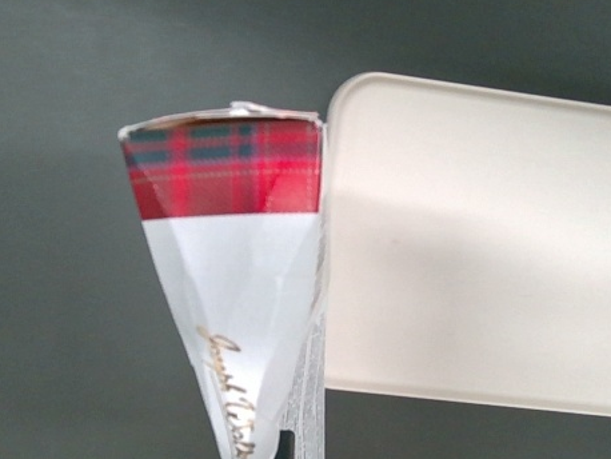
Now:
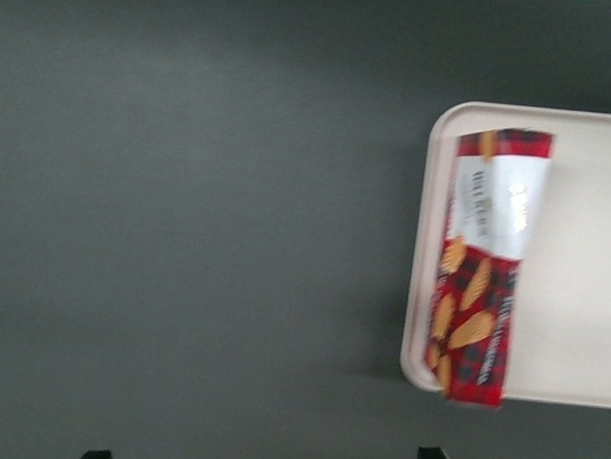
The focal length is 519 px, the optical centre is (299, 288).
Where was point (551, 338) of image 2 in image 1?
[463, 332]
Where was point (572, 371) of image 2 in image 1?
[484, 367]
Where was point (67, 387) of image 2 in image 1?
out of view
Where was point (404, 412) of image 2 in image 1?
hidden
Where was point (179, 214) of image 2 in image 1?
[54, 184]
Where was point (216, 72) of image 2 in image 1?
[93, 17]
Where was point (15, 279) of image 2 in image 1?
out of view
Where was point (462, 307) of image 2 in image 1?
moved
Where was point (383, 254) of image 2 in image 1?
hidden
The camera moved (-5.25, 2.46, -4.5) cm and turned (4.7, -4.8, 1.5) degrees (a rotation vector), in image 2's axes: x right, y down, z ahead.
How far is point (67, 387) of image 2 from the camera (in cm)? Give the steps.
Same point in image 1: out of view, so can't triangulate
Depth by eye ≈ 52.3 cm
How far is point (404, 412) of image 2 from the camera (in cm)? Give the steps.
Same point in image 1: hidden, so can't triangulate
Depth by eye ≈ 51.0 cm
